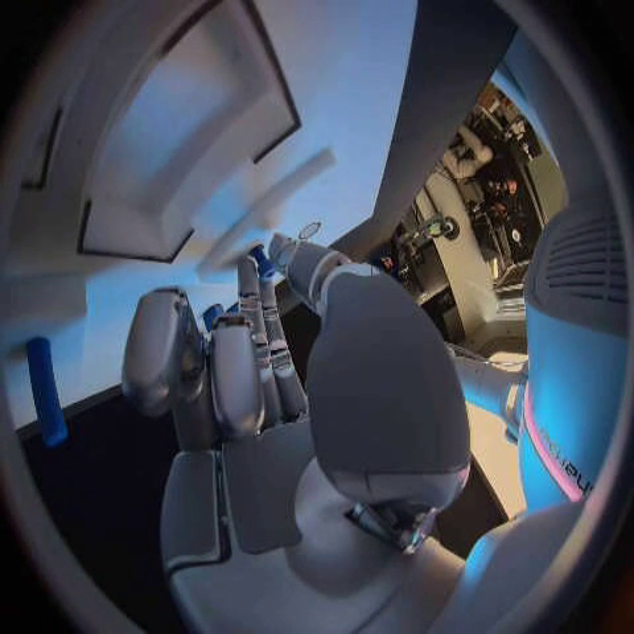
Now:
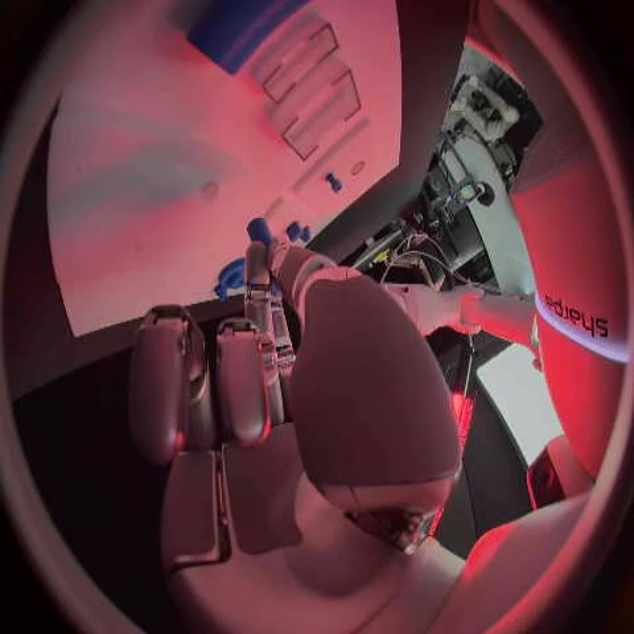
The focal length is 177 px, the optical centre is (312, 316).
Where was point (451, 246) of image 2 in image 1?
[416, 282]
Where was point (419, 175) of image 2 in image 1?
[393, 222]
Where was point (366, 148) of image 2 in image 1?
[325, 201]
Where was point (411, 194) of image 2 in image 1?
[381, 239]
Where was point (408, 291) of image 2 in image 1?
hidden
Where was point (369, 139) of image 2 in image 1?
[331, 187]
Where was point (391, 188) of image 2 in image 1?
[360, 239]
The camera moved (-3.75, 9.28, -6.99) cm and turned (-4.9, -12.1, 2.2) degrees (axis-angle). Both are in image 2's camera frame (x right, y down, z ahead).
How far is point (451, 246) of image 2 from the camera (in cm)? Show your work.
Same point in image 1: (416, 282)
Lens distortion: too large to triangulate
Estimated depth ≈ 105.1 cm
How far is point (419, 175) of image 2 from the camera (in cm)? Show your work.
Same point in image 1: (393, 222)
Lens distortion: too large to triangulate
Estimated depth ≈ 35.9 cm
